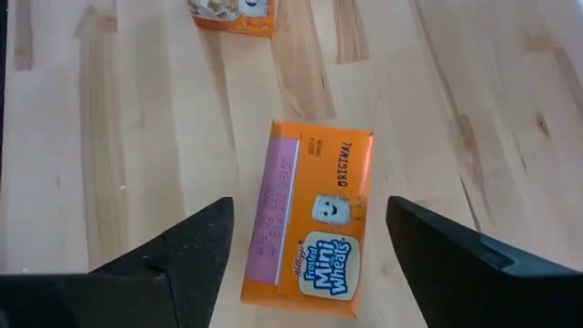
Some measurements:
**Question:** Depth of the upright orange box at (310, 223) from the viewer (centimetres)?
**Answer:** 11.0 cm

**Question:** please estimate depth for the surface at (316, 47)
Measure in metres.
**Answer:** 0.267 m

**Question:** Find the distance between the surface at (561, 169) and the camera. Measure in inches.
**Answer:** 9.5 in

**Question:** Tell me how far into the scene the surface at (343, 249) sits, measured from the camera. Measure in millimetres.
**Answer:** 109 mm

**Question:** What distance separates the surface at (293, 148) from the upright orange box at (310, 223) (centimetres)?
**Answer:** 2.9 cm

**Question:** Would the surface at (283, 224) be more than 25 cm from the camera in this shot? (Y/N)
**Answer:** N

